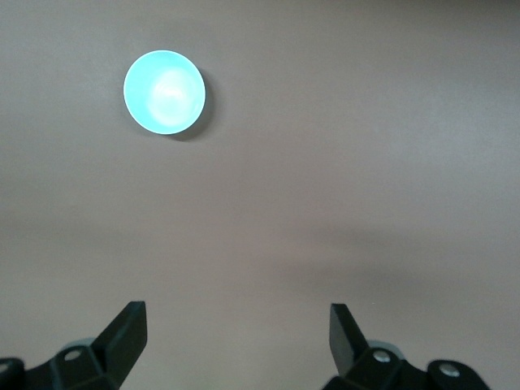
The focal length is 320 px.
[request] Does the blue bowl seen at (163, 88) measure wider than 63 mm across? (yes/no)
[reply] Yes
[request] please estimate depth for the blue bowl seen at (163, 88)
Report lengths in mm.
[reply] 496
